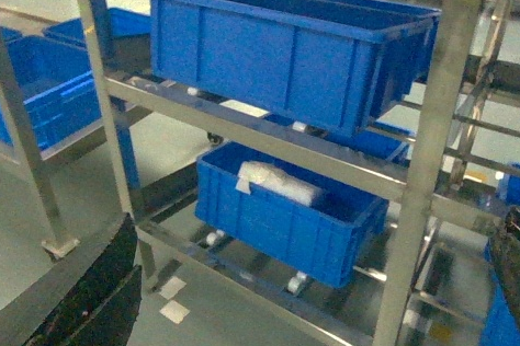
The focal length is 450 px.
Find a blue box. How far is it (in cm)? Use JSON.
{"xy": [326, 64], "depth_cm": 67.7}
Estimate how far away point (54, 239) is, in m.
1.212
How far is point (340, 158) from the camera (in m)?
0.660
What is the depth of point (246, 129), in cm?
72.9
